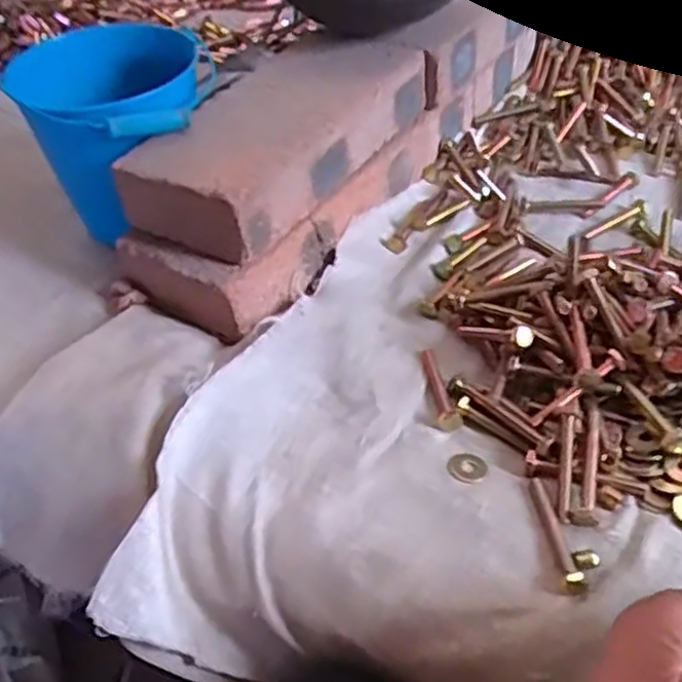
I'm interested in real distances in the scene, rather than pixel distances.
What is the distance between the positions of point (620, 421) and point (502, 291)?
11.2cm

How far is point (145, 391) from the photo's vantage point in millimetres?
431

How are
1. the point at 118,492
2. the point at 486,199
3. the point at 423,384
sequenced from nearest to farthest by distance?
the point at 118,492, the point at 423,384, the point at 486,199

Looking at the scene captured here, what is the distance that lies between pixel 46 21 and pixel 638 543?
32.07 inches

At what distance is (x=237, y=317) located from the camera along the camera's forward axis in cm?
46.9

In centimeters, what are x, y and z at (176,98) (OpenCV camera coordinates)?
(-11.4, -16.8, 50.1)

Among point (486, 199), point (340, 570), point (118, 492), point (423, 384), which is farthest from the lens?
point (486, 199)

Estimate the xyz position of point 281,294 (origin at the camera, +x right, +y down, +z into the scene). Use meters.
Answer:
(-0.040, -0.032, 0.497)

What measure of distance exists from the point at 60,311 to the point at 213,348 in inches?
5.03

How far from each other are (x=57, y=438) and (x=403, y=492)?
205mm

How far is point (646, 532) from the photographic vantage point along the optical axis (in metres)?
0.374

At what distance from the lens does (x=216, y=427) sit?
1.383 feet

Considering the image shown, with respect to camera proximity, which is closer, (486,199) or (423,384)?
(423,384)

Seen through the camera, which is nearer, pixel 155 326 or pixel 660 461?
pixel 660 461

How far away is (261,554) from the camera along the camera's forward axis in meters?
0.389

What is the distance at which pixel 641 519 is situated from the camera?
0.381 meters

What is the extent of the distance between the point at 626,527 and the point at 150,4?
83.1 centimetres

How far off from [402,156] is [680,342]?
0.263 m

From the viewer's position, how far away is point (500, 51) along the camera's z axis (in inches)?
25.64

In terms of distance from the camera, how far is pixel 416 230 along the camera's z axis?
557mm

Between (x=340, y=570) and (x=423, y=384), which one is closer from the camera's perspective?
(x=340, y=570)

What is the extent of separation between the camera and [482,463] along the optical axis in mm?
415

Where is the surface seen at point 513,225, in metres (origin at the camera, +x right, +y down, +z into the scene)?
(0.132, -0.089, 0.556)
